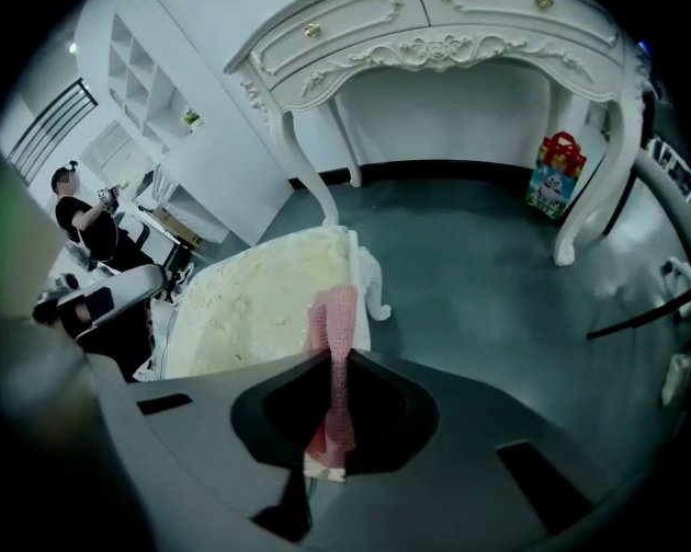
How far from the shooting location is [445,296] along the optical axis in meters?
0.482

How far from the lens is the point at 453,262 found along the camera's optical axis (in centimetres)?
52.0

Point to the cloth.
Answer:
(332, 323)

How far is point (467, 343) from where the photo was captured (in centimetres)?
39.8

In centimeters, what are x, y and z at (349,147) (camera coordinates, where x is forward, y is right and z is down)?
(68.7, 2.2, -63.3)

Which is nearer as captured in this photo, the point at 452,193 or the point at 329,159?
the point at 452,193

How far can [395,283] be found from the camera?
0.568 meters

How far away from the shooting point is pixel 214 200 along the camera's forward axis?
2.378 ft

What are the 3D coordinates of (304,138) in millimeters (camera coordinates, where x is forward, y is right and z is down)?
(782, -238, -808)

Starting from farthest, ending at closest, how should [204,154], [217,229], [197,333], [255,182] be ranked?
[217,229]
[255,182]
[204,154]
[197,333]

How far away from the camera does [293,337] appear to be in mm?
125

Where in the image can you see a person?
(89,232)

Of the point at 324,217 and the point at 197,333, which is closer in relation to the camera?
the point at 197,333

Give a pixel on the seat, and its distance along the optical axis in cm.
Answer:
[258, 302], 15.3 cm

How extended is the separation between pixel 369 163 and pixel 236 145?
813 mm

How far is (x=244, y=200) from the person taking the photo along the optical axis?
0.879 meters

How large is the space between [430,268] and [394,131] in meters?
0.661

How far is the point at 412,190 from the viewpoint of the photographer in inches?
29.36

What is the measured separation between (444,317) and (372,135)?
0.862m

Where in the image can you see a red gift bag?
(557, 172)

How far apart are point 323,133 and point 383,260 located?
2.533 feet
